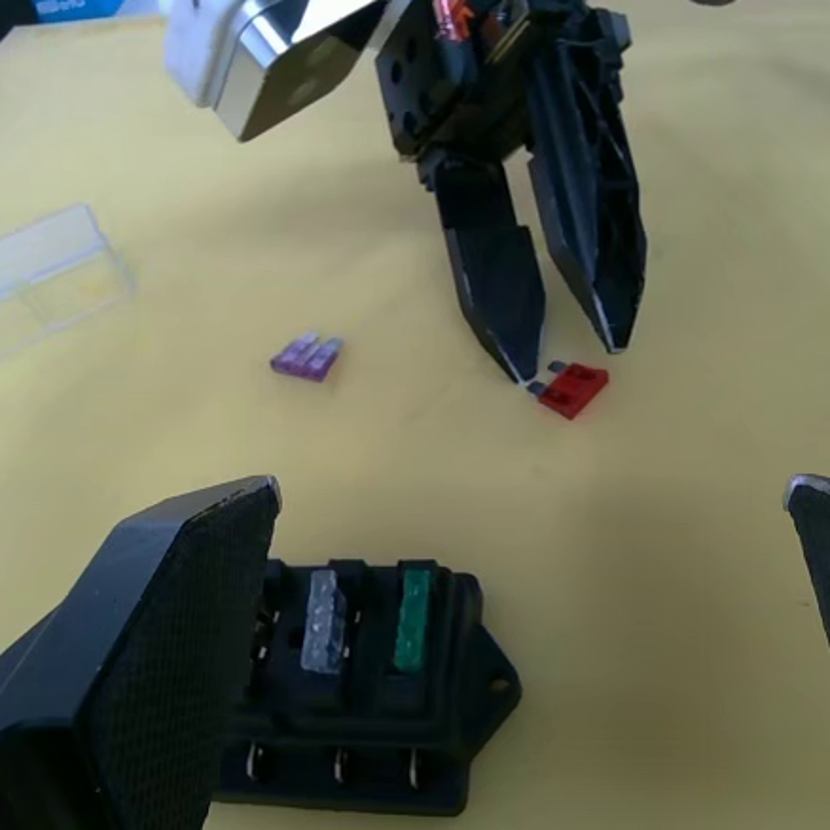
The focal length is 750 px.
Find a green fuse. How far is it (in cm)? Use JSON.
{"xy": [410, 618], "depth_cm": 13.7}
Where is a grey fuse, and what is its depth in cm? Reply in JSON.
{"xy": [328, 618], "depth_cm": 14.1}
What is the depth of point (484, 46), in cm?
19.3
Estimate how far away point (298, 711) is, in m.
0.138
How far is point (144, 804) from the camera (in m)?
0.065
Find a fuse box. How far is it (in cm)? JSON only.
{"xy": [359, 683], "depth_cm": 14.0}
